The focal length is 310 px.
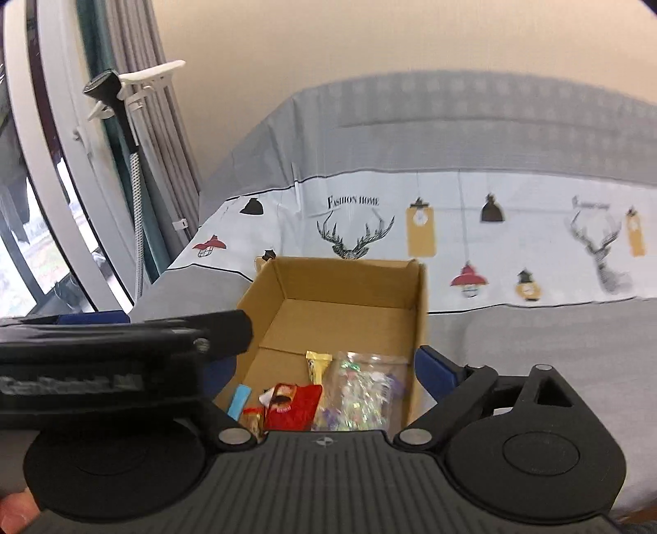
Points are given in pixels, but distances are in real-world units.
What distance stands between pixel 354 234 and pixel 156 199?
2.086 ft

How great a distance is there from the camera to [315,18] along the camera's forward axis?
0.64 metres

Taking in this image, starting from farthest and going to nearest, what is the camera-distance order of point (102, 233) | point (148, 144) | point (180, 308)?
1. point (102, 233)
2. point (148, 144)
3. point (180, 308)

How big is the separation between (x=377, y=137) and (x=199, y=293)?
0.52m

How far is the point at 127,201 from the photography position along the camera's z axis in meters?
0.85

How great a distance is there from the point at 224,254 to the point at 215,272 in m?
0.05

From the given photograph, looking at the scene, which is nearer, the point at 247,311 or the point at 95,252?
the point at 247,311

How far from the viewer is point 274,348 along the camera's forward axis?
1.706ft

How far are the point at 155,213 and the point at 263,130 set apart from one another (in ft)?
1.45

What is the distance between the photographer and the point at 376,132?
66.1 cm

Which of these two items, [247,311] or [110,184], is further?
[110,184]

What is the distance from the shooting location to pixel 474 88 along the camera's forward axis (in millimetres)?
568

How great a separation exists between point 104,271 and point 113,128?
1.873 feet

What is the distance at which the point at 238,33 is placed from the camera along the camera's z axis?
70.9cm

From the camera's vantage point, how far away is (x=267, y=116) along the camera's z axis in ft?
2.40

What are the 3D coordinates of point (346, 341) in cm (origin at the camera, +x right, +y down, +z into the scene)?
(3.4, 10.7, 51.5)

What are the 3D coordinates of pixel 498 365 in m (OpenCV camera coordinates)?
(0.286, 0.146, 0.438)

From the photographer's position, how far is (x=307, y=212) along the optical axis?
2.320ft

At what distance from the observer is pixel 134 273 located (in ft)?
3.46

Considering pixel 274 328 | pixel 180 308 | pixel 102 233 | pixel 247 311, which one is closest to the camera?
pixel 180 308

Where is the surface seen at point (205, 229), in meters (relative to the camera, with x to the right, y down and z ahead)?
(-0.269, -0.109, 0.638)

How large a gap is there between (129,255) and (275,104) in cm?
78.5

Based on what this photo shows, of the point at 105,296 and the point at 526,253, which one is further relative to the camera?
the point at 105,296
